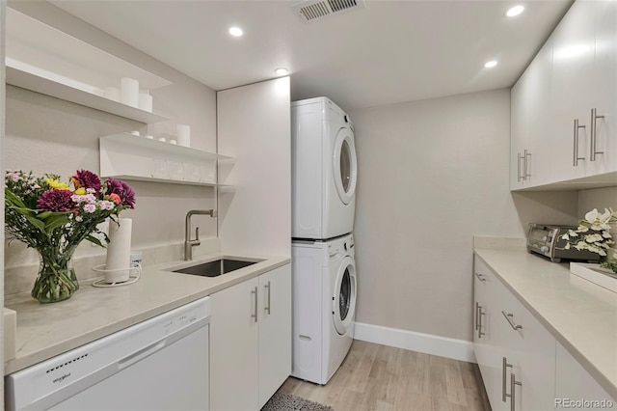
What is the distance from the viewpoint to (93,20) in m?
1.45

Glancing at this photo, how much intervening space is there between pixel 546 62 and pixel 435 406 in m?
2.14

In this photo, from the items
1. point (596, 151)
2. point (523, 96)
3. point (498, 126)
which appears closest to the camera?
point (596, 151)

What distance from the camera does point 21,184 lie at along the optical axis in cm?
100

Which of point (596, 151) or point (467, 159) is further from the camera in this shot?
point (467, 159)

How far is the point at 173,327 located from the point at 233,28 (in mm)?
1462

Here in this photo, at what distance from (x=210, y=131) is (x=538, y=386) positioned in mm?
2350

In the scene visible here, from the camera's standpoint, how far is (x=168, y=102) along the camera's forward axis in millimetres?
1909

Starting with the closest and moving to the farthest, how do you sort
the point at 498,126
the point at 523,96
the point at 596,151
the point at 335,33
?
the point at 596,151, the point at 335,33, the point at 523,96, the point at 498,126

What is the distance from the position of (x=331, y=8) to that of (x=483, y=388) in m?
2.58

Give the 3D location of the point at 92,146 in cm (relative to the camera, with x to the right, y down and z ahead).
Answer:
(-113, -31, 149)

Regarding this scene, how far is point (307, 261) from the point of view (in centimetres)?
206

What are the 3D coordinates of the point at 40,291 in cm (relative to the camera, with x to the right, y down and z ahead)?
(-99, 32, 106)

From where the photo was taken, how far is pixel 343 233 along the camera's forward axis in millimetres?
2361

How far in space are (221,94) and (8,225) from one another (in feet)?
5.49

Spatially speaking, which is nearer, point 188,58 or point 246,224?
point 188,58

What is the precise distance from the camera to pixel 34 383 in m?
0.73

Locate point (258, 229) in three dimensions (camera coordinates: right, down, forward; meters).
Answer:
(-0.37, 0.18, 2.14)

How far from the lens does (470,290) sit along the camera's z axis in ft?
7.91

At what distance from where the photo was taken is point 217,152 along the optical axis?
2.30 m

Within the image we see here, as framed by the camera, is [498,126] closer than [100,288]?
No

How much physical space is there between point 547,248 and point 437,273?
84cm

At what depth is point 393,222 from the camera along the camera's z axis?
104 inches
